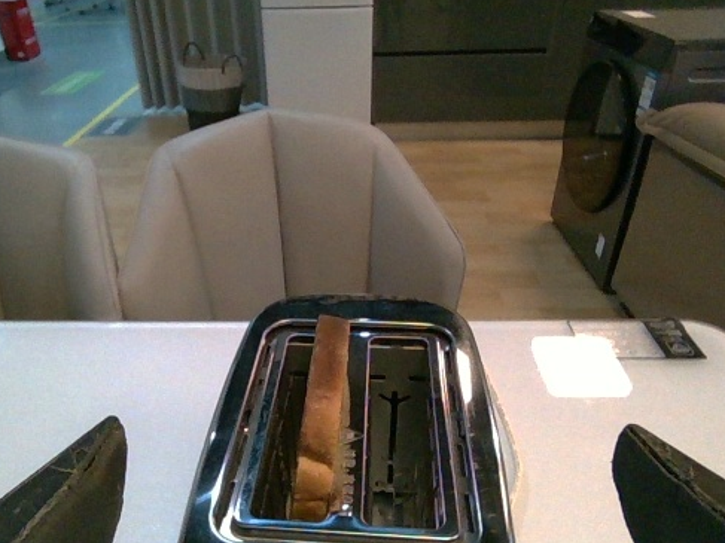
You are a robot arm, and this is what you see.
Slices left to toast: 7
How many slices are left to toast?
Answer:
7 slices
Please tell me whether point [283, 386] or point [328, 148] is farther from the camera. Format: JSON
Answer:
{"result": "point [328, 148]"}
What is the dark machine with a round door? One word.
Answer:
Washer
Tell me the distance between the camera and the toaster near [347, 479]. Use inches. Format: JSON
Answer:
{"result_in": 11.3}
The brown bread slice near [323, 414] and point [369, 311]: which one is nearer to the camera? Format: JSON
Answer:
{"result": "brown bread slice near [323, 414]"}
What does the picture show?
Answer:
A slice of bread in a two-slot toaster on a white table, with beige chairs behind it.
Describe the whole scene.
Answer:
A shiny metal toaster sits on a white table with a slice of bread standing in its left slot, while the right slot is empty. Beige upholstered chairs are behind the table. Further back are a wooden floor, a dark front-loading machine and a basket by a grey curtain.
